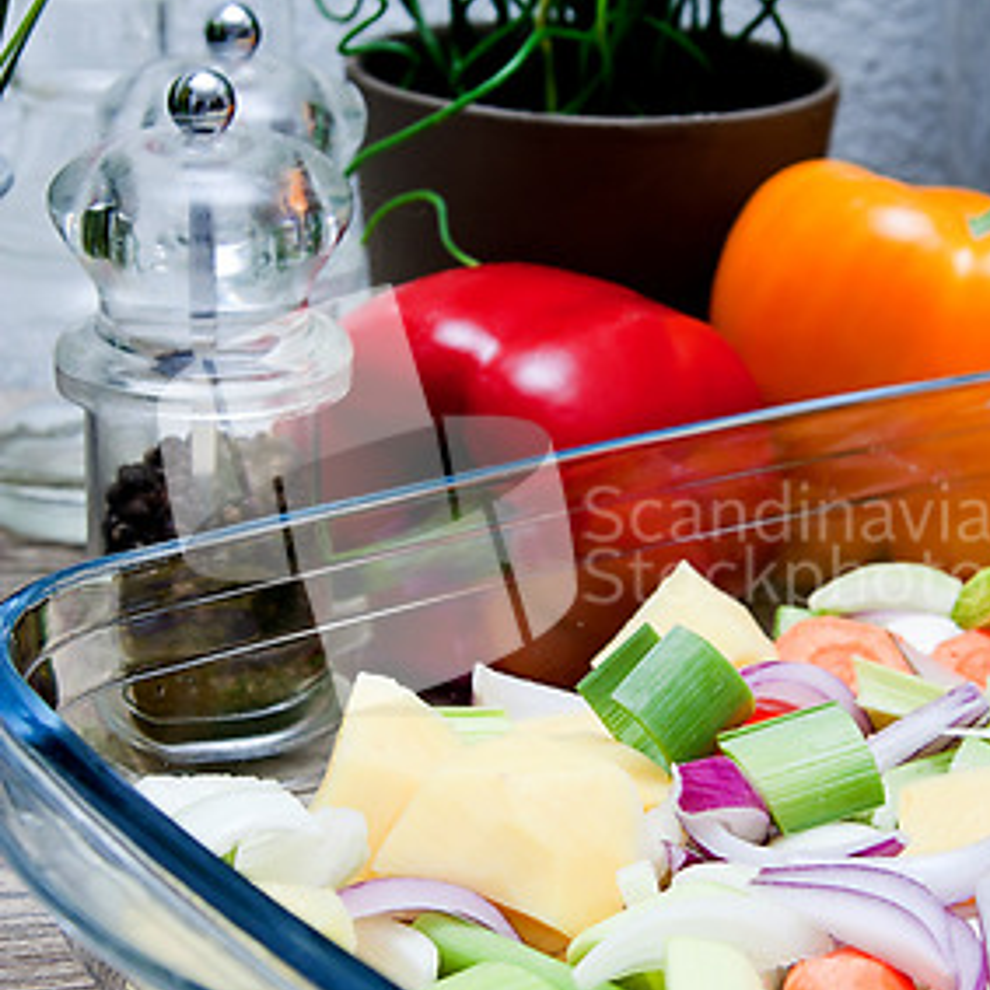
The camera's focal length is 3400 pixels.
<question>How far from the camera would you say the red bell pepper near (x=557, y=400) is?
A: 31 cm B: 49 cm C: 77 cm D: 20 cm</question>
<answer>C: 77 cm</answer>
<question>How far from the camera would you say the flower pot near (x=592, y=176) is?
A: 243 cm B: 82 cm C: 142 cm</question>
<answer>B: 82 cm</answer>
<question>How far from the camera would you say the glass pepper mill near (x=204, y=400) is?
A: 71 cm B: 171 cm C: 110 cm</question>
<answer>A: 71 cm</answer>
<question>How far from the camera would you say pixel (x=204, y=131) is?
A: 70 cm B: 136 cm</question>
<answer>A: 70 cm</answer>
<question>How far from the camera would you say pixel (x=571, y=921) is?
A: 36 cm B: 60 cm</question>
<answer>B: 60 cm</answer>
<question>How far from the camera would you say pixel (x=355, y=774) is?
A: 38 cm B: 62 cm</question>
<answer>B: 62 cm</answer>
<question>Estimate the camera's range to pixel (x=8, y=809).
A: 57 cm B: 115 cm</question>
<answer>A: 57 cm</answer>
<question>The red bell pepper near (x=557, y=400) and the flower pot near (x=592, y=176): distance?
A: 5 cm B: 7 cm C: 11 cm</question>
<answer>B: 7 cm</answer>
